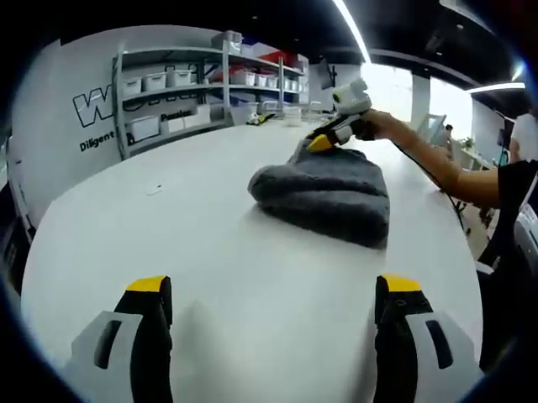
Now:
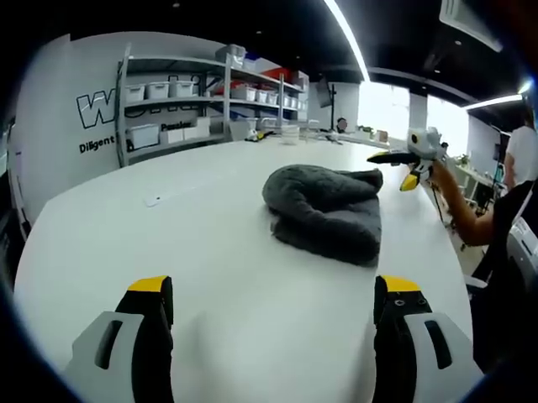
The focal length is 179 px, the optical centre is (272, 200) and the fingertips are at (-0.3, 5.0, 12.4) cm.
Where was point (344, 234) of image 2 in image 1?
[349, 216]
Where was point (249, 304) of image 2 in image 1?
[249, 292]
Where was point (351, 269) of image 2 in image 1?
[358, 252]
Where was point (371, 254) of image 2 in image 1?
[380, 235]
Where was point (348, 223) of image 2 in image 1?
[354, 205]
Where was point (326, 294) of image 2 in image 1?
[331, 279]
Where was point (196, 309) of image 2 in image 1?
[194, 298]
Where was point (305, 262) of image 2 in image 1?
[309, 245]
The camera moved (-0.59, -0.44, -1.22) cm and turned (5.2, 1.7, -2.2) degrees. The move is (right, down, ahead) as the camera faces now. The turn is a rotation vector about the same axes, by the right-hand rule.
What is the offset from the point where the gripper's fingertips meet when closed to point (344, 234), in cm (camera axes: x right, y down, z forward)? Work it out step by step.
In image 1: (349, 216)
Lens distortion: small
Corrected for the turn = (349, 216) rotated by (-5.2, -1.7, 2.2) degrees = (343, 235)
Parallax in x = 343 - 344 = -1 px, too small to triangulate
Estimated depth ≈ 19.6 cm
Right of the camera ≈ 8.5 cm
Down from the camera ≈ 4.0 cm
From the fingertips = (right, down, depth) - fingertips = (8.5, 4.0, 19.6) - (-0.3, 5.0, 12.4) = (8.8, -1.0, 7.2) cm
Would closing now pinch that exact spot? no
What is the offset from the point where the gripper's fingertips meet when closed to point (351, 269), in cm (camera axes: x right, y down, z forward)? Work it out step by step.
In image 1: (358, 252)
Lens distortion: too large to triangulate
Estimated depth ≈ 18.6 cm
Right of the camera ≈ 9.5 cm
Down from the camera ≈ 8.2 cm
From the fingertips = (right, down, depth) - fingertips = (9.5, 8.2, 18.6) - (-0.3, 5.0, 12.4) = (9.8, 3.2, 6.2) cm
Would closing now pinch that exact spot? no
